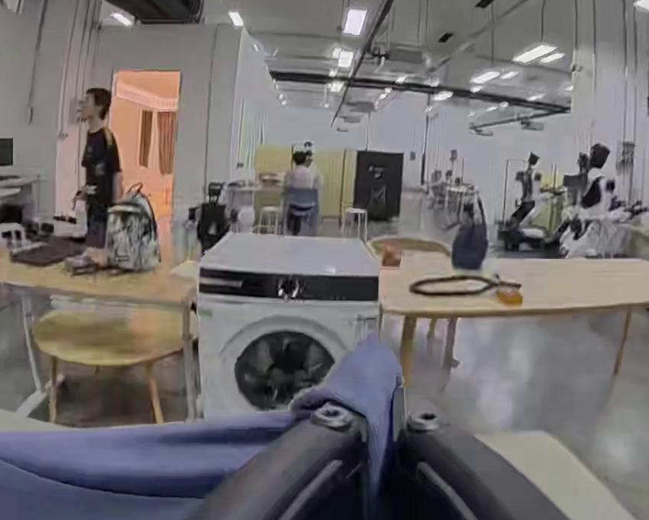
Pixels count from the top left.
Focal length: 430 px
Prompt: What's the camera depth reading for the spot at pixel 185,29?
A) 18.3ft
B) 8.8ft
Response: A

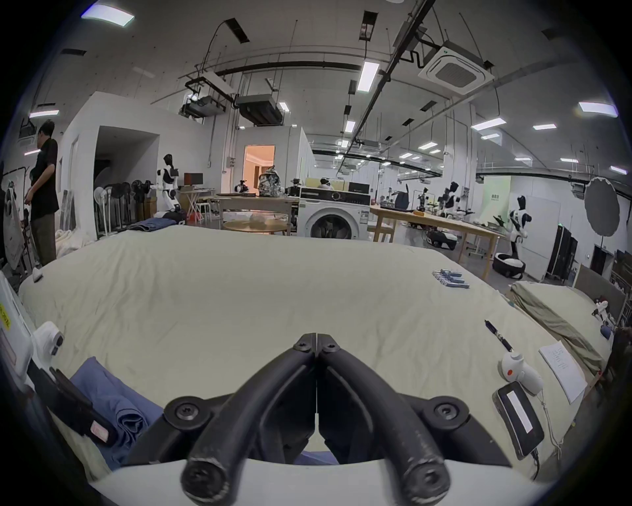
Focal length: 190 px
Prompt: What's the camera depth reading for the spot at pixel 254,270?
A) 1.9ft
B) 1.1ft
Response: A

